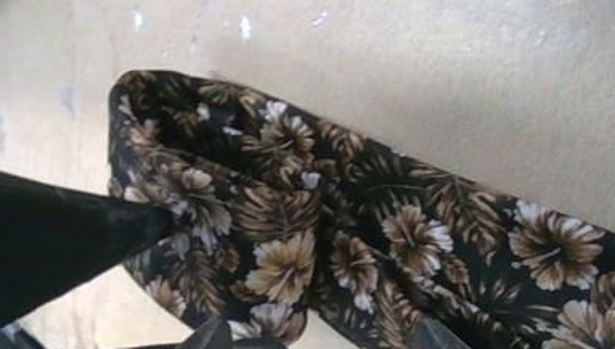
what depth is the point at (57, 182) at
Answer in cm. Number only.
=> 39.1
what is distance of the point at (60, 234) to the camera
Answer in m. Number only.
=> 0.206
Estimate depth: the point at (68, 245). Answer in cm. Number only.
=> 20.9
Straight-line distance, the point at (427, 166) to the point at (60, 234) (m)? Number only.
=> 0.108
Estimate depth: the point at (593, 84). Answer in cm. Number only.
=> 15.9
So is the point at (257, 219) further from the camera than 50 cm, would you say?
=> nope
